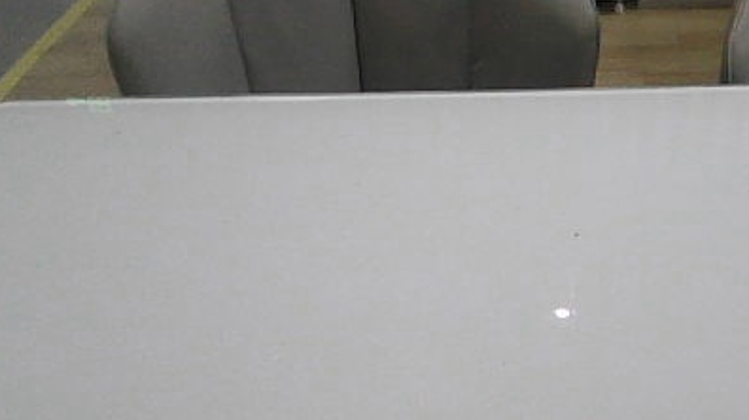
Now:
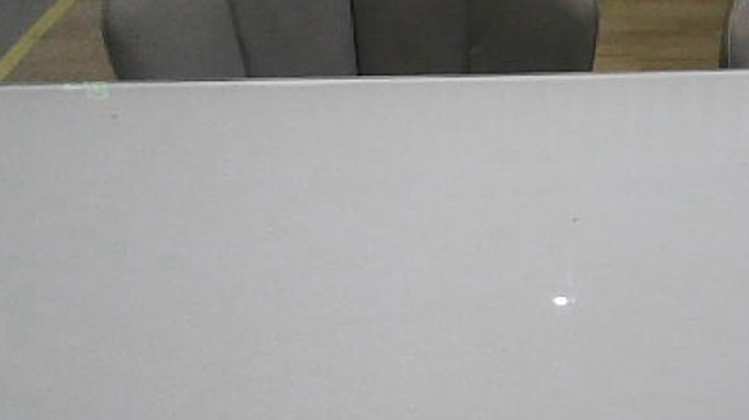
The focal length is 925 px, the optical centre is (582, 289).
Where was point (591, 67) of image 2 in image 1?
[592, 82]
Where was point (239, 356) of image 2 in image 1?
[241, 370]
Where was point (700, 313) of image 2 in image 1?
[701, 326]
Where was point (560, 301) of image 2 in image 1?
[561, 313]
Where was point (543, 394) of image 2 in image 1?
[544, 408]
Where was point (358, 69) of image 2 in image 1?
[361, 84]
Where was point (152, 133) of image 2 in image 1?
[155, 147]
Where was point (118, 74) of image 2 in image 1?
[122, 90]
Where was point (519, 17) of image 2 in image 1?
[521, 33]
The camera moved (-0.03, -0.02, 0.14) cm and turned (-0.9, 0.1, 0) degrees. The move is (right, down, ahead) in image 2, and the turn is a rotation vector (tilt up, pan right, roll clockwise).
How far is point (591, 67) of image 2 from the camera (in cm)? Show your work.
Same point in image 1: (592, 82)
Lens distortion: small
Corrected for the turn = (592, 82) rotated by (0.9, -0.1, 0) degrees = (590, 67)
Disparity in x = 590 - 591 = -1 px, too small to triangulate
Depth ≈ 100.9 cm
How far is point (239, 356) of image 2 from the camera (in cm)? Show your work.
Same point in image 1: (241, 370)
Lens distortion: small
Corrected for the turn = (241, 370) rotated by (0.9, -0.1, 0) degrees = (240, 355)
Disparity in x = 240 - 239 = 1 px, too small to triangulate
Depth ≈ 50.1 cm
